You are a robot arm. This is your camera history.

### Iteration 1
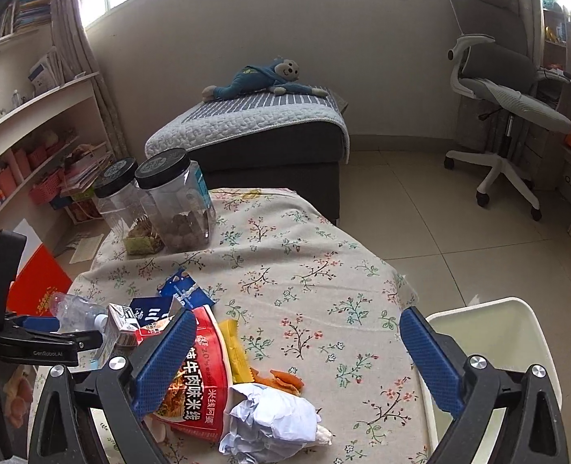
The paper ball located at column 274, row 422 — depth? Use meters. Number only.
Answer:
0.148
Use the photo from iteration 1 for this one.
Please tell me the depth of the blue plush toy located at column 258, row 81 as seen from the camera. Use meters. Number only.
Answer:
0.777

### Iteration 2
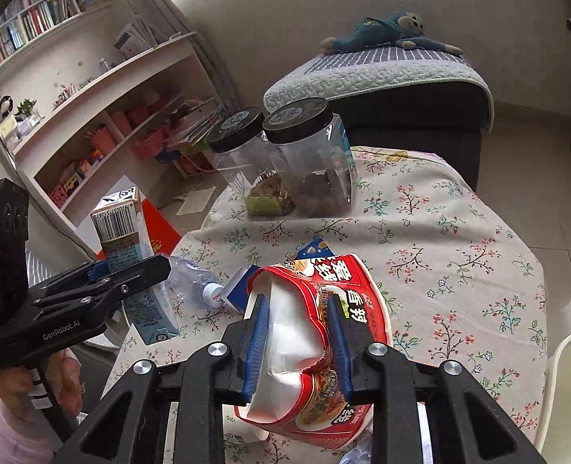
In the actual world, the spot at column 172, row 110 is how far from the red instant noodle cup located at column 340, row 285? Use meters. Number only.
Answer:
1.430
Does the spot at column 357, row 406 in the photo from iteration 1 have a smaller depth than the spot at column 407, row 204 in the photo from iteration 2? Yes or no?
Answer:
Yes
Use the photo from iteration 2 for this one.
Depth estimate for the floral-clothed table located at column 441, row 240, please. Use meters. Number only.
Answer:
0.271
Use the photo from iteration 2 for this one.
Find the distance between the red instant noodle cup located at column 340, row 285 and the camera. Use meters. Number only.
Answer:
0.134
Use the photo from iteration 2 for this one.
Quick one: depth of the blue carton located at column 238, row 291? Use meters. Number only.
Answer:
0.295
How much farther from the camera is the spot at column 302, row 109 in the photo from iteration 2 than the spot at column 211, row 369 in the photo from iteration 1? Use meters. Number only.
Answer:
0.104
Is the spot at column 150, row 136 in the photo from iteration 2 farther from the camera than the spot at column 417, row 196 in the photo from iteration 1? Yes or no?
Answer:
Yes
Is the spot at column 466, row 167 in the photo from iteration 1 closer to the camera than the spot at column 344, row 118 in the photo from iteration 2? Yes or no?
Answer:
No
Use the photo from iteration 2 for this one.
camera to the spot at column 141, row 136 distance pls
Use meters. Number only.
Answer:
1.159
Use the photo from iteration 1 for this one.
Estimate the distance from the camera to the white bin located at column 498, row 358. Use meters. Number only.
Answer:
0.270
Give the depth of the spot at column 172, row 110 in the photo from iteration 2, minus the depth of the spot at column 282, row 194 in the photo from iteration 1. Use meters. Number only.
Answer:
0.688
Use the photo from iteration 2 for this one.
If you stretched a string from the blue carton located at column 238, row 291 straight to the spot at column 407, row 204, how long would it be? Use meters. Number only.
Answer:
0.258
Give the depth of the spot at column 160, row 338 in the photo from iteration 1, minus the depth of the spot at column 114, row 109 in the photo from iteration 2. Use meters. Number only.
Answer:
-0.850
